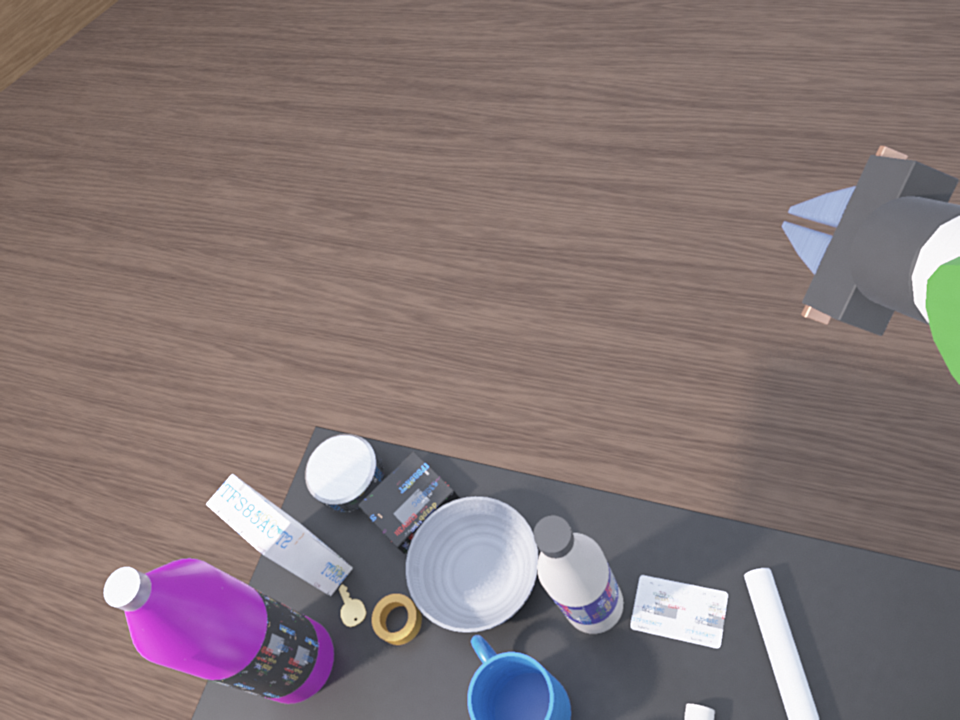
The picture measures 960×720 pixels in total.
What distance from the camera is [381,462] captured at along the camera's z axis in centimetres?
101.5

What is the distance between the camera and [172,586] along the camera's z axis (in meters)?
0.705

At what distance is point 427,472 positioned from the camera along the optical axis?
0.975 metres

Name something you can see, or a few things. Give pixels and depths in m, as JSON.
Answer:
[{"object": "mug", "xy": [514, 688], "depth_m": 0.864}]

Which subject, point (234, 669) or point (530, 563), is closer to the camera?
point (234, 669)

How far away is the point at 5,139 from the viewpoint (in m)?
3.050

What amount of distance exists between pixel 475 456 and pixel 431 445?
11.4 centimetres

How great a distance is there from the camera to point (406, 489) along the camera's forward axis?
3.186 feet

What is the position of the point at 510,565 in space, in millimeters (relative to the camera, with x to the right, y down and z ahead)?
(32, 216, 923)

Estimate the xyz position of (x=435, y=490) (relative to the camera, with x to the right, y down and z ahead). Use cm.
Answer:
(-4.9, 14.3, 96.2)

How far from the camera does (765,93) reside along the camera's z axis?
2.308 metres

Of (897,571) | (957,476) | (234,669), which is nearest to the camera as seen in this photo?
(234,669)

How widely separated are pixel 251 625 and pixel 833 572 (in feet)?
1.789

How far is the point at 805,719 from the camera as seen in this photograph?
0.769 meters

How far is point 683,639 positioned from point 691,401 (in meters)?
1.150

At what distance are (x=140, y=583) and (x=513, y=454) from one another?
53.90 inches

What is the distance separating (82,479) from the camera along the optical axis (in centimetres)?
227.3

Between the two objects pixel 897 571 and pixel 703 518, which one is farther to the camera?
pixel 703 518
